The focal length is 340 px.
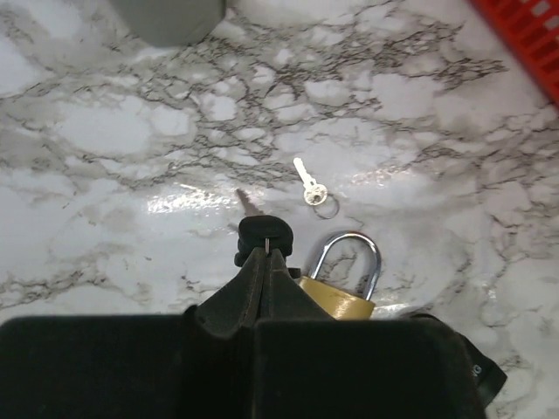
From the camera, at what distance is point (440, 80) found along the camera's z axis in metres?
0.300

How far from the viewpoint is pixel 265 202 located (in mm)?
290

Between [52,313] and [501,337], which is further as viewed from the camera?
[501,337]

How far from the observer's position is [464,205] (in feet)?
0.988

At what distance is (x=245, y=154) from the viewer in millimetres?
289

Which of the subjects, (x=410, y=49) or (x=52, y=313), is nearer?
(x=52, y=313)

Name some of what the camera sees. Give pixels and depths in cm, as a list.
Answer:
- key [272,230]: 17.2 cm

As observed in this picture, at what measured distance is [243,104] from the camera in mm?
289

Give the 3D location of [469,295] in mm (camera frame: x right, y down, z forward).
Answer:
(166, 73, 301)

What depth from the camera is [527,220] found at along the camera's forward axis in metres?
0.305

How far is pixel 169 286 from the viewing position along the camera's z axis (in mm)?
284

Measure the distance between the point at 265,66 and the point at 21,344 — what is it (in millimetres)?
293

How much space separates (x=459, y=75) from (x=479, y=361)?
0.245 metres

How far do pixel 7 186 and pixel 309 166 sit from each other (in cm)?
24.9

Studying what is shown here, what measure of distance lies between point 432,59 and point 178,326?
0.336 meters

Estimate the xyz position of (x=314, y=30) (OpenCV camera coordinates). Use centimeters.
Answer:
(2.9, -15.8, 29.3)

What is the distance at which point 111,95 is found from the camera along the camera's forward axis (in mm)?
282
